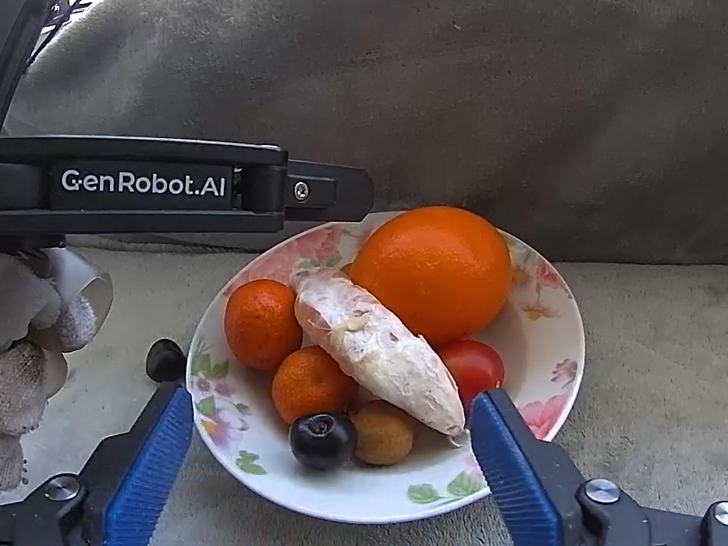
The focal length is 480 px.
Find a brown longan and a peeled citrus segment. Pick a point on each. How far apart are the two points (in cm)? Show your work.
Brown longan: pixel (381, 438), depth: about 17.2 cm
Peeled citrus segment: pixel (374, 357), depth: about 17.1 cm
Gap across the image: about 3.2 cm
Depth gap = 17.2 - 17.1 = 0.1 cm
Total distance = sqrt(gap across the image^2 + depth gap^2) = sqrt(3.2^2 + 0.1^2) = 3.2 cm
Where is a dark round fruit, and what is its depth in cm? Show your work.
Pixel: (322, 438)
Edges: (290, 448), (356, 436)
Span in pixels = sqrt((356 - 290)^2 + (448 - 436)^2) = 67 px
Actual span: about 2.5 cm
Distance = focal length * actual span / span in pixels = 480 * 2.5 / 67 = 17.9 cm
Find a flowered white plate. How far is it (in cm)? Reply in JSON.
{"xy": [552, 353], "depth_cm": 18.4}
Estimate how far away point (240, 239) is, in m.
0.322
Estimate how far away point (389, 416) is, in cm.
17.4
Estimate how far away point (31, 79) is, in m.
0.256
